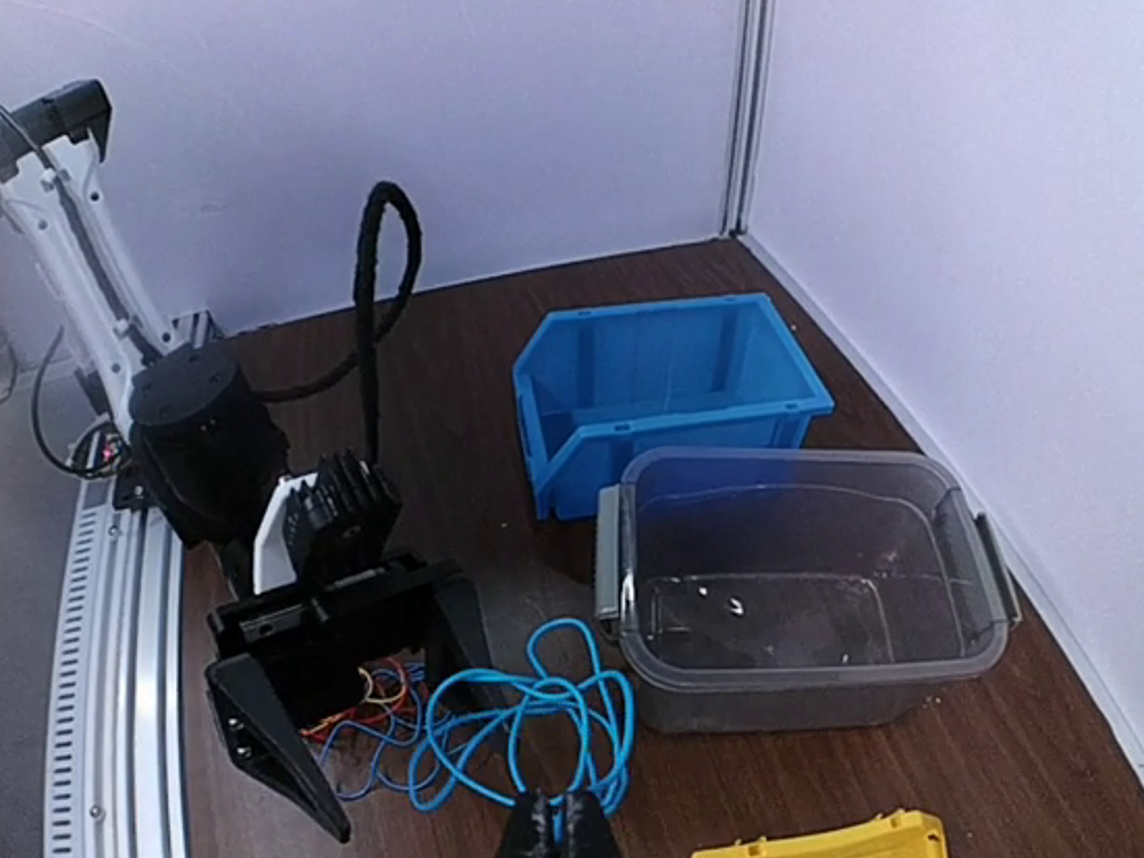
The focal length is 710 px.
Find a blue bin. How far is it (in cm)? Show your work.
Location: (623, 381)
Opposite edges: (521, 431), (793, 341)
Size in pixels = sqrt((793 - 521)**2 + (431 - 341)**2) = 287 px
Physical size ~ 24.3 cm
Depth = focal length * physical size / size in pixels = 710 * 24.3 / 287 = 60.1 cm
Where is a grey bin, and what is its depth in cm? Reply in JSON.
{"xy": [790, 588], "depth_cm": 53.4}
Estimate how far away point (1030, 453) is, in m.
0.525
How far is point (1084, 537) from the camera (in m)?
0.475
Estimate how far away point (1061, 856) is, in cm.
35.8
